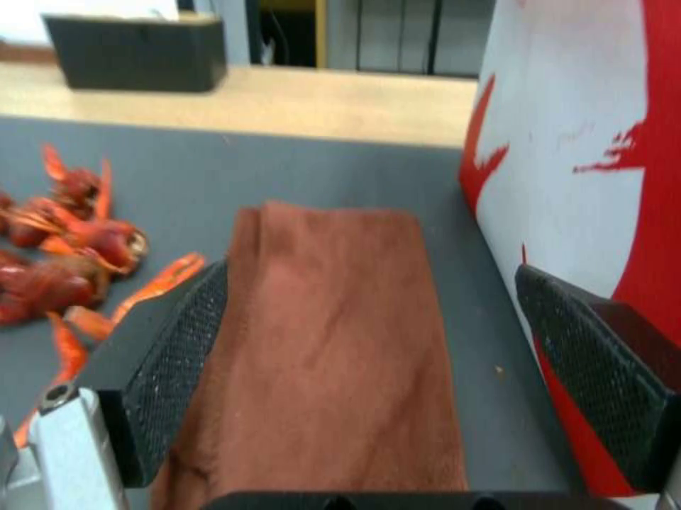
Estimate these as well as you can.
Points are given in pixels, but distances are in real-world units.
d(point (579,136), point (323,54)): 2.314 m
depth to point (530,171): 0.202 m
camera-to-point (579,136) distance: 0.162 m
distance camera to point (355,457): 0.156 m
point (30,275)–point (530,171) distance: 0.301 m
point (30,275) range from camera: 0.207 m
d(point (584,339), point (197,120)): 0.479 m
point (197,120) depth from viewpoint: 0.463 m
